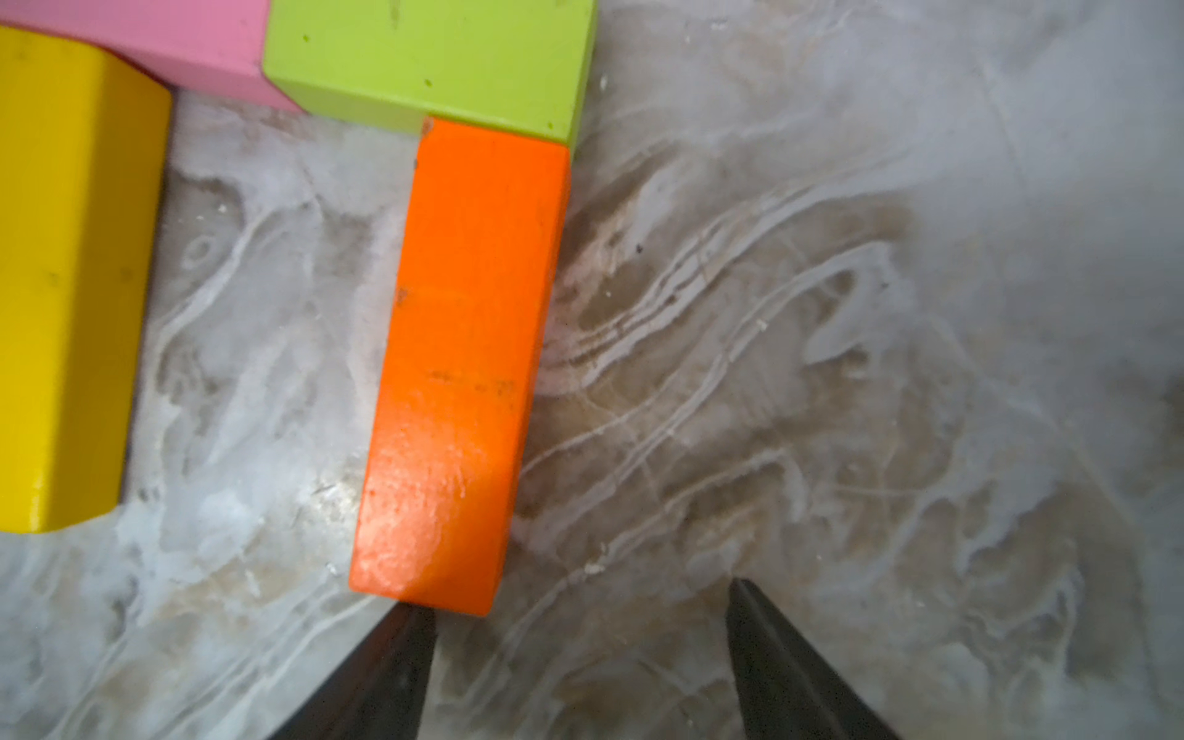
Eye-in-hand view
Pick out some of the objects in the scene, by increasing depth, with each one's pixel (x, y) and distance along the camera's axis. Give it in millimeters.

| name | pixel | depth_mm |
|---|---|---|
| green wooden block | [519, 66] | 78 |
| orange wooden block | [487, 209] | 79 |

